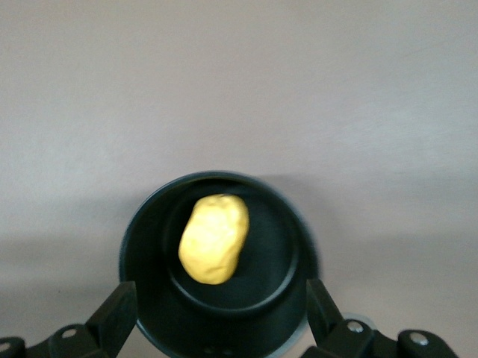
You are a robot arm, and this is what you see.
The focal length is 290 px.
(1) longest dimension the potato
In meters, please.
Solution: about 0.091m
(2) 0.1m: is the potato wider than that? Answer yes or no.
Solution: no
(3) Please compute the straight-line distance between the potato near (x=213, y=239) and the pot near (x=146, y=262). In meters, please.
Solution: about 0.076m
(4) Give me the range from the camera to the pot. In meters, please.
Solution: about 0.289m
